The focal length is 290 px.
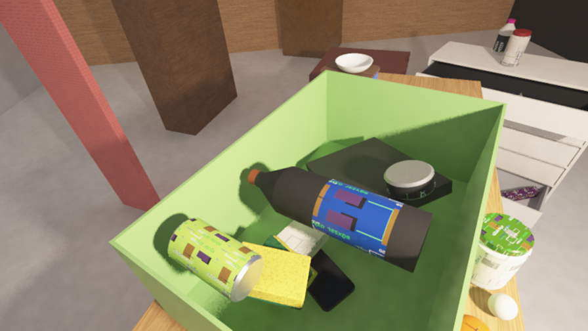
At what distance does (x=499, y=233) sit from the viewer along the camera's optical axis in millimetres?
468

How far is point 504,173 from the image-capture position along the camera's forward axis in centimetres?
160.7

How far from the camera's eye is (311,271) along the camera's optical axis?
472 millimetres

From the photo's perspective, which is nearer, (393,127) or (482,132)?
(482,132)

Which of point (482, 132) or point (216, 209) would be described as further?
point (482, 132)

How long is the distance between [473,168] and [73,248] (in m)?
1.808

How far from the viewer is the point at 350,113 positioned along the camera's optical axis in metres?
0.779

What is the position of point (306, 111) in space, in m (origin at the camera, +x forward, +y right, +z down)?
(0.721, 0.032, -0.132)

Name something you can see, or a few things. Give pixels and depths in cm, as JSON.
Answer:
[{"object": "sponge", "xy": [281, 277], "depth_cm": 42.4}, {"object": "can", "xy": [216, 258], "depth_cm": 36.8}, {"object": "bottle", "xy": [347, 213], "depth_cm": 41.9}, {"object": "bowl", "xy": [354, 62], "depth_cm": 89.9}]

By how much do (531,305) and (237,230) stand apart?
124.4cm

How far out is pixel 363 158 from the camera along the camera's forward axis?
0.671 meters

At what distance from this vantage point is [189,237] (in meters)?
0.390

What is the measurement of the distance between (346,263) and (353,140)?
1.221ft

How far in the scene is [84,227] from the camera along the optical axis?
1.603 metres

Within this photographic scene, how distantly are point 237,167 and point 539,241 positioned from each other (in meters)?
1.518

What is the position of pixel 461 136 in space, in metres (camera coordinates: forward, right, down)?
(0.652, 0.374, -0.065)

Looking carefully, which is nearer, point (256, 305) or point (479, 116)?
point (256, 305)

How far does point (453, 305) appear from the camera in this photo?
322mm
